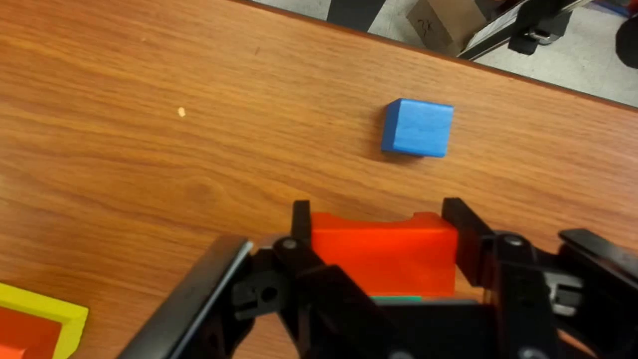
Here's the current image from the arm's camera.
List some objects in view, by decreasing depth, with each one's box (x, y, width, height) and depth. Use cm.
- blue cube: [381, 99, 72, 58], 21.0 cm
- orange block: [311, 212, 147, 85], 14.9 cm

